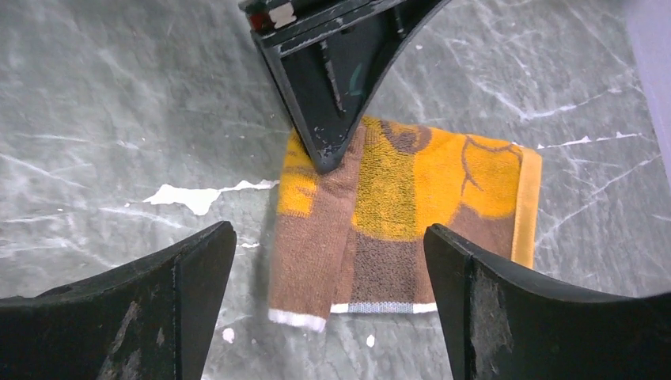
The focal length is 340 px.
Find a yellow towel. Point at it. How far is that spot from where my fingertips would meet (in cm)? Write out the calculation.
Where the fingertips would meet: pixel (328, 231), depth: about 14.9 cm
Yellow towel: pixel (422, 176), depth: about 24.7 cm
Ahead = object depth - fingertip depth = 24.7 - 14.9 = 9.8 cm
Right of the fingertips: about 6.4 cm
Down from the fingertips: about -2.8 cm
Total distance = sqrt(ahead^2 + right^2 + down^2) = sqrt(9.8^2 + 6.4^2 + (-2.8)^2) = 12.0 cm
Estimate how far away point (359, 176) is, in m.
0.23
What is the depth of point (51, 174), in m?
0.17
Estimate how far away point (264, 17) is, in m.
0.14
